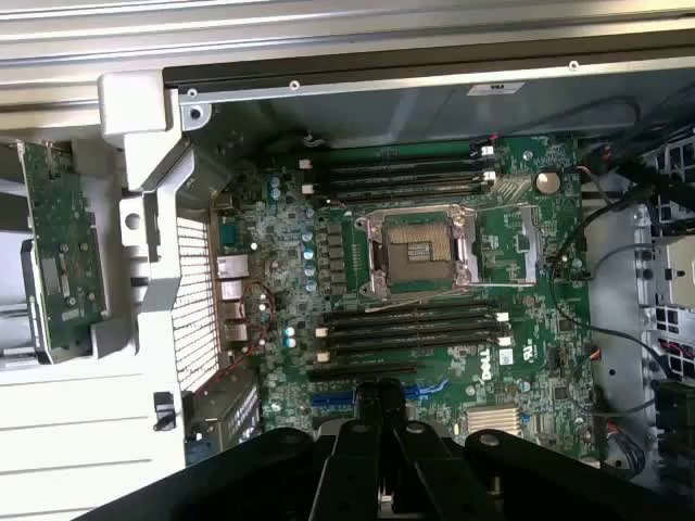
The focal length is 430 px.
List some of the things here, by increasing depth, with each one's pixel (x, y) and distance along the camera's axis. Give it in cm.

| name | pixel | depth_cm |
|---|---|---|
| black cable | [630, 101] | 26.6 |
| green circuit board | [63, 286] | 31.6 |
| black cable | [656, 224] | 34.8 |
| green computer motherboard | [429, 263] | 35.9 |
| green circuit board | [314, 261] | 36.0 |
| black cable | [635, 456] | 36.1 |

